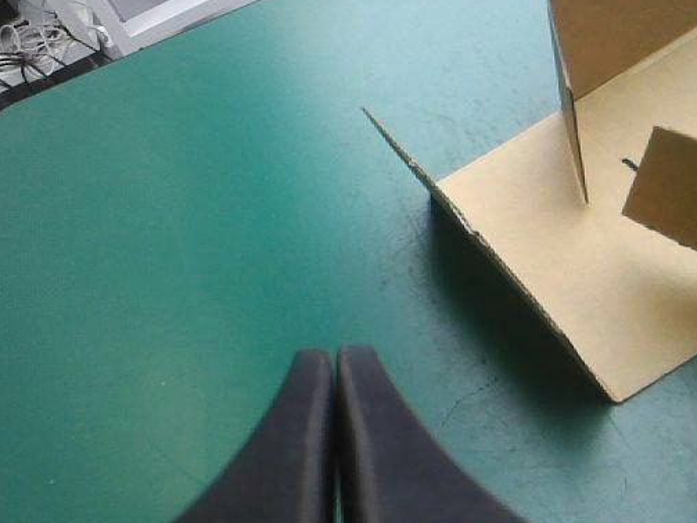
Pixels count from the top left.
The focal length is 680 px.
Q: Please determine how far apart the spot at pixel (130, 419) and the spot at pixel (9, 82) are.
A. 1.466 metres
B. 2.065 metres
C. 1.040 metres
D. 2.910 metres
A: B. 2.065 metres
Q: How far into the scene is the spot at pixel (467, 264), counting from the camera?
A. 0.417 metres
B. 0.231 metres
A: A. 0.417 metres
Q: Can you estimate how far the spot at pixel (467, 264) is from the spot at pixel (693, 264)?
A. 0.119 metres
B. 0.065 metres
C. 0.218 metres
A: A. 0.119 metres
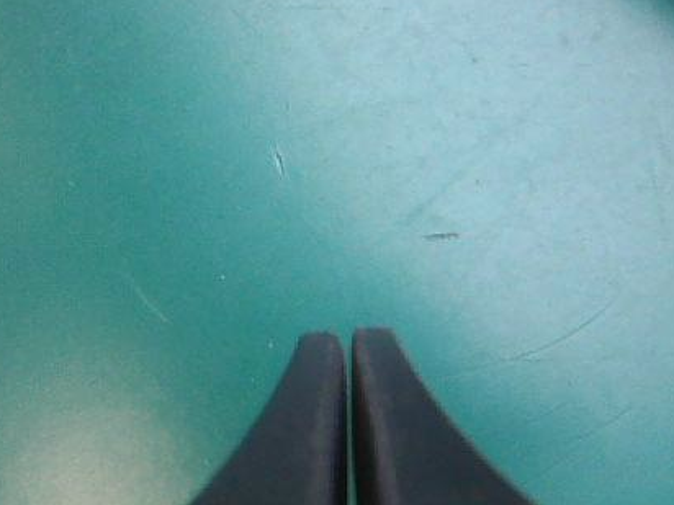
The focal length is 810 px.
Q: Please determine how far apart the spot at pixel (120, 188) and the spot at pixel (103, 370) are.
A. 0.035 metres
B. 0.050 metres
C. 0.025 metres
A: B. 0.050 metres
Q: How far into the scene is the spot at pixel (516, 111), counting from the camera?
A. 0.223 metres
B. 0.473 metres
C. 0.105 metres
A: A. 0.223 metres
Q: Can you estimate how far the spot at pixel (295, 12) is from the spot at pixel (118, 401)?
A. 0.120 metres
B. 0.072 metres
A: A. 0.120 metres
